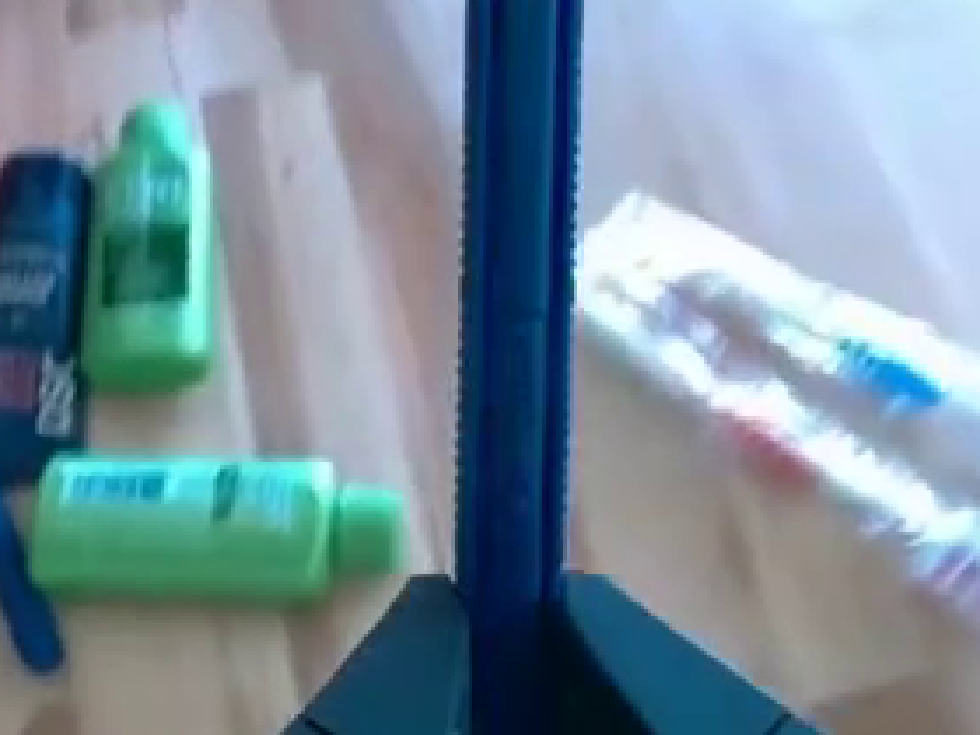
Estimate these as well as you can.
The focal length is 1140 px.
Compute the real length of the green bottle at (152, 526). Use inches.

3.8

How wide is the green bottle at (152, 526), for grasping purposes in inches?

1.4

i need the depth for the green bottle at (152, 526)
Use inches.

11.7

